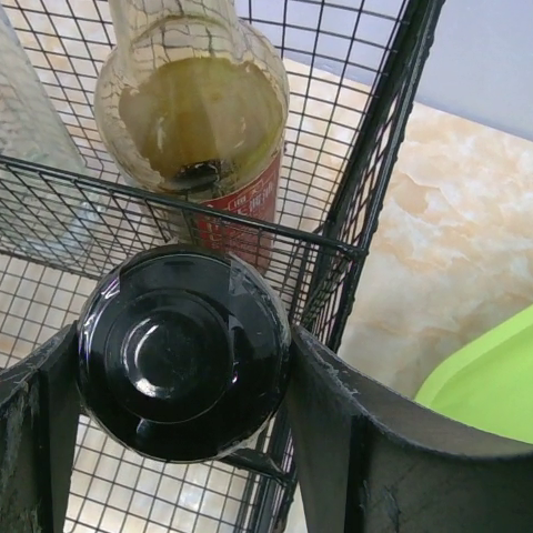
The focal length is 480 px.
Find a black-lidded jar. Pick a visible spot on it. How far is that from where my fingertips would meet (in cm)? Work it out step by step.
Where the fingertips would meet: pixel (187, 336), depth ≈ 14.9 cm
Black-lidded jar: pixel (184, 333), depth ≈ 11.6 cm
Ahead = object depth - fingertip depth = 11.6 - 14.9 = -3.3 cm
Right of the fingertips ≈ 0.0 cm
Down from the fingertips ≈ -0.5 cm
Distance = √(ahead² + right² + down²) = √((-3.3)² + 0.0² + (-0.5)²) = 3.3 cm
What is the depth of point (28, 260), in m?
0.361
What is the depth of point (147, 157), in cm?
15.6
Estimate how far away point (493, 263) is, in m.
0.334
